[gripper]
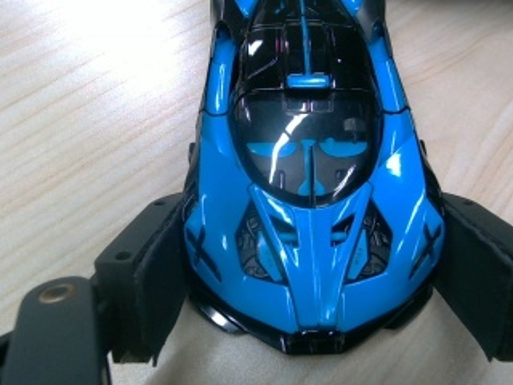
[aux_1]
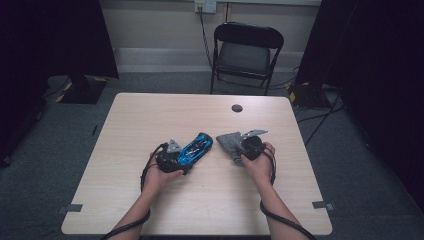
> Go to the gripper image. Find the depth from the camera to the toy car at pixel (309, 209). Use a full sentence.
By my estimate, the toy car at pixel (309, 209) is 0.078 m from the camera.
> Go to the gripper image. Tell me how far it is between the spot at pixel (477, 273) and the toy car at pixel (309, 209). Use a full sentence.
The distance separating the spot at pixel (477, 273) and the toy car at pixel (309, 209) is roughly 0.037 m.
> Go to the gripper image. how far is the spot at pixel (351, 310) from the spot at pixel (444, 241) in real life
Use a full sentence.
Taking depth into account, the spot at pixel (444, 241) and the spot at pixel (351, 310) are 0.029 m apart.
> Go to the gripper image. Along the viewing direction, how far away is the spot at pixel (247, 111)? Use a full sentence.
From the lens, the spot at pixel (247, 111) is about 0.087 m away.
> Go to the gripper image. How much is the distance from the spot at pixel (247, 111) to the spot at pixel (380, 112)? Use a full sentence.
The straight-line distance between the spot at pixel (247, 111) and the spot at pixel (380, 112) is 0.035 m.
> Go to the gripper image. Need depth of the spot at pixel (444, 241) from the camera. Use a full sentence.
The camera sees the spot at pixel (444, 241) at a depth of 0.080 m.
